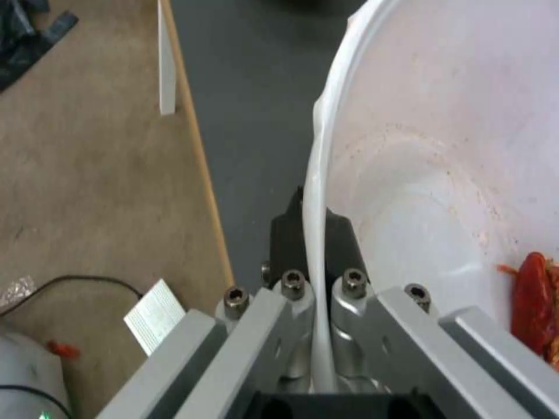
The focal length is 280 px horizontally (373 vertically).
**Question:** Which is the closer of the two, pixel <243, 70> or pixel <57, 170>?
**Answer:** Pixel <243, 70>

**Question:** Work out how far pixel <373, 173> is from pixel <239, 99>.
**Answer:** ~16.8 cm

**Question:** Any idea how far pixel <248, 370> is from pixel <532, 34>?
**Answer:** ~20.9 cm

